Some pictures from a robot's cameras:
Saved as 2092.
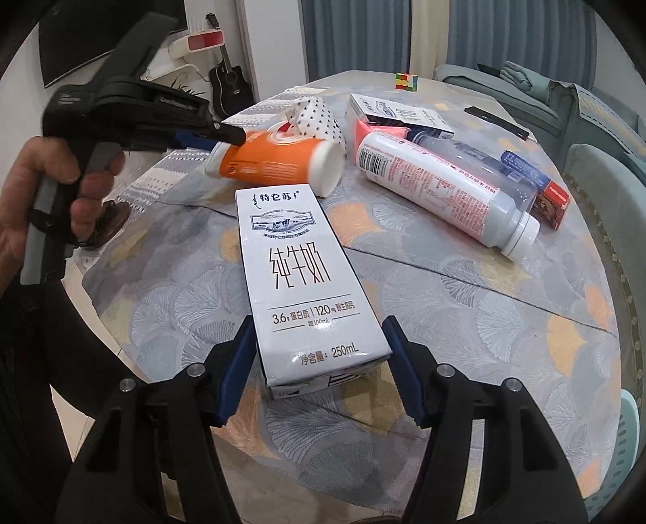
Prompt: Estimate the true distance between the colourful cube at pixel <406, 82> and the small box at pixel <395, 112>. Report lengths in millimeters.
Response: Approx. 481 millimeters.

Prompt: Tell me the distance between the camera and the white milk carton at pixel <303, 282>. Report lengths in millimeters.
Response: Approx. 116 millimeters.

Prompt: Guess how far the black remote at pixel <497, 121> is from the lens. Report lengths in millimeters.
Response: Approx. 394 millimeters.

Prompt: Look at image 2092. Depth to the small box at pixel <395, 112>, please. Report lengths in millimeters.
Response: Approx. 254 millimeters.

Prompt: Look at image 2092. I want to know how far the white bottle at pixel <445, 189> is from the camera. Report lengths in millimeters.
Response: Approx. 167 millimeters.

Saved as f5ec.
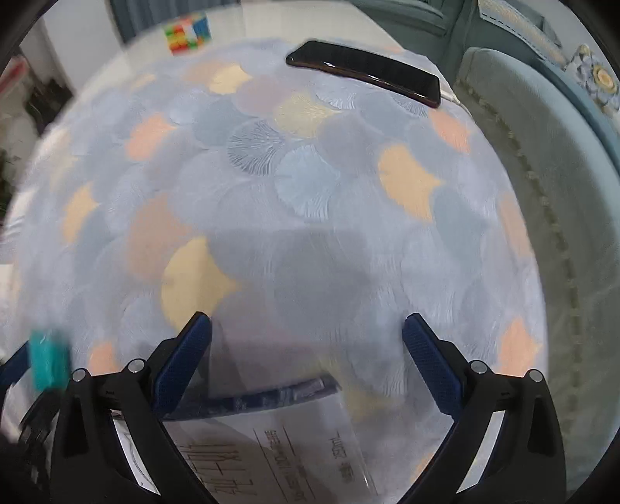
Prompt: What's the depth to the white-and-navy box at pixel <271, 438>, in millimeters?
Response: Approx. 91 millimeters.

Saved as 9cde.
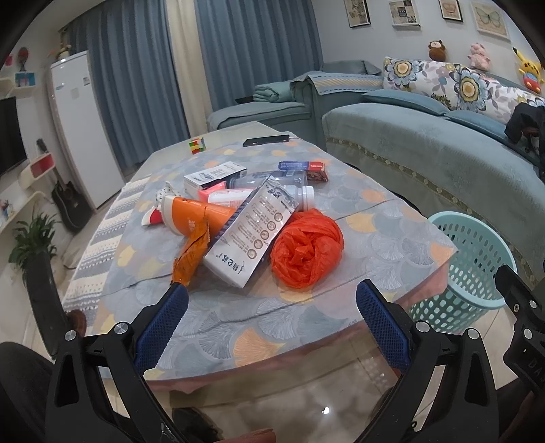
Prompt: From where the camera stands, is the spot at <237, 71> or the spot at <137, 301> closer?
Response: The spot at <137, 301>.

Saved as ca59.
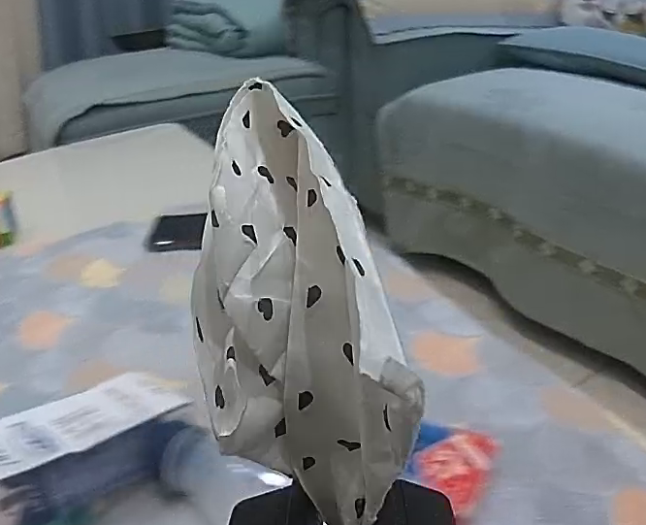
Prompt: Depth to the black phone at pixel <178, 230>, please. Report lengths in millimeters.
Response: Approx. 621 millimeters.

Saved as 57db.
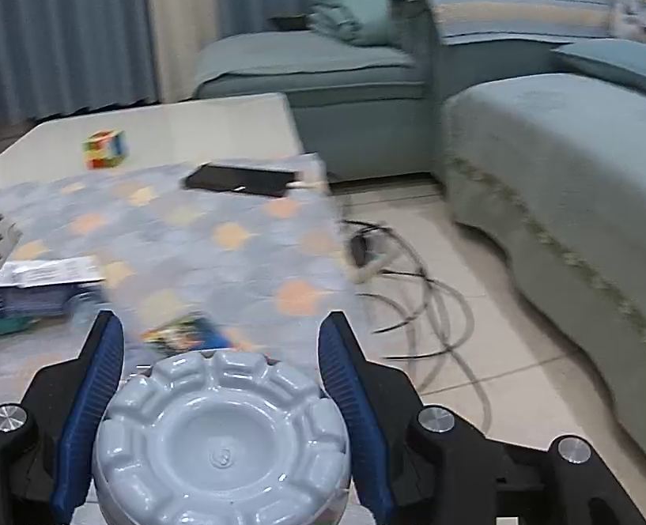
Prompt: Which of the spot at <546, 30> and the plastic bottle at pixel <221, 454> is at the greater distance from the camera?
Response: The spot at <546, 30>.

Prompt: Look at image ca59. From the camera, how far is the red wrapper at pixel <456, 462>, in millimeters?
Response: Approx. 299 millimeters.

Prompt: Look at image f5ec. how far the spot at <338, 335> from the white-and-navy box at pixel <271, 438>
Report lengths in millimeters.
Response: Approx. 65 millimeters.

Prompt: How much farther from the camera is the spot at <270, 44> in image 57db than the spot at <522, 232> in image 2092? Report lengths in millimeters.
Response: 1570 millimeters.

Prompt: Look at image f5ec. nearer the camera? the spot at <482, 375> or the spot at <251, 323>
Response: The spot at <482, 375>.

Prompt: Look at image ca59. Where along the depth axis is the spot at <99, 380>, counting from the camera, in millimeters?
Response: Approx. 411 millimeters.

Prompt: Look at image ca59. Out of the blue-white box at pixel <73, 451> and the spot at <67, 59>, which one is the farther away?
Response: The spot at <67, 59>.

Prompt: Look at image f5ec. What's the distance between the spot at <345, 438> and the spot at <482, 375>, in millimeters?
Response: Approx. 74 millimeters.

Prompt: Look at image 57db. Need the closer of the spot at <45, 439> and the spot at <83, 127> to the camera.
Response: The spot at <45, 439>.

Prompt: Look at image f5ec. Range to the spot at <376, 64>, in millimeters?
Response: Approx. 197 millimeters.

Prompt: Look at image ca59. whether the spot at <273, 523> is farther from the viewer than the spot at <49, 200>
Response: No.

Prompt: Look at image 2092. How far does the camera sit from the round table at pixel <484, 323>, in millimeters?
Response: Approx. 134 millimeters.

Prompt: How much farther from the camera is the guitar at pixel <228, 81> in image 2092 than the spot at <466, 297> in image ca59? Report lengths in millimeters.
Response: 269 millimeters.

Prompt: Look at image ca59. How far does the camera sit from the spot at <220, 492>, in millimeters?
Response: Approx. 287 millimeters.

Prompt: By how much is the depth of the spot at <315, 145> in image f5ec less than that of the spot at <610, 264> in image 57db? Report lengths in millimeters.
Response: 593 millimeters.

